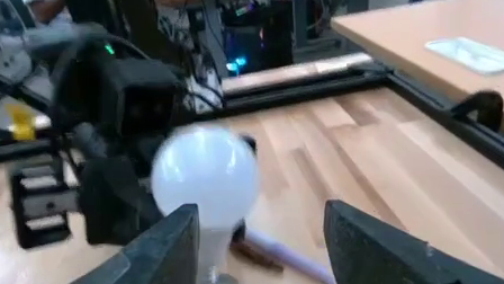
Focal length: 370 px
Q: What's the forward offset of the lightbulb at (205, 179) from the fingertips along the tool axis? [mm] Digits only.
A: 78
Q: lateral offset of the lightbulb at (205, 179) from the gripper fingers? [mm] Digits only. Use signs: + is right.
A: -25
